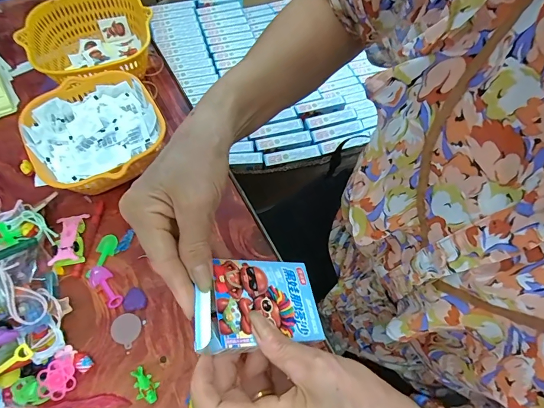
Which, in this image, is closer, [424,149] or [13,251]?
[424,149]

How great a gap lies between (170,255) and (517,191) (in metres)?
0.207

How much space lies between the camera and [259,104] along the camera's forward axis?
0.292m

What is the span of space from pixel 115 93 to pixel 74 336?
27.4cm

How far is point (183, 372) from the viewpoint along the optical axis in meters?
0.333

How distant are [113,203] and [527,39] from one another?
0.394 metres

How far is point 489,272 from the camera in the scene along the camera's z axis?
0.664ft

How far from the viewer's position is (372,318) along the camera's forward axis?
388mm

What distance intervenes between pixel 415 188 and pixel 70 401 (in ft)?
1.116

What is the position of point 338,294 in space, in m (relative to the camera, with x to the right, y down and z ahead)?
(0.076, 0.103, 0.410)

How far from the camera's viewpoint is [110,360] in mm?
337

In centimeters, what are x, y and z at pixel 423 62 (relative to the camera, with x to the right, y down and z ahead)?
(8.7, -8.1, 20.5)

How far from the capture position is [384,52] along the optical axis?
330 mm

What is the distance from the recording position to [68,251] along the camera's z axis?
0.363 meters

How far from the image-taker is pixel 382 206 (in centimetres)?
25.6

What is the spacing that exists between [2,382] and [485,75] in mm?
428

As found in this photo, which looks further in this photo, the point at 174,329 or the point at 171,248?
the point at 174,329

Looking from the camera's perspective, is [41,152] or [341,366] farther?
[41,152]

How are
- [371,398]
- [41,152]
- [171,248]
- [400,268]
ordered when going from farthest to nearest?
[41,152]
[400,268]
[171,248]
[371,398]

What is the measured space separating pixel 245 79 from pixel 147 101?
178 millimetres

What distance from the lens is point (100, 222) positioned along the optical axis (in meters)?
0.398

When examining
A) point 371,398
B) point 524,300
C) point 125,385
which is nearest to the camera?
point 524,300

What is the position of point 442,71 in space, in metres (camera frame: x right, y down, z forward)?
(0.096, -0.075, 0.201)
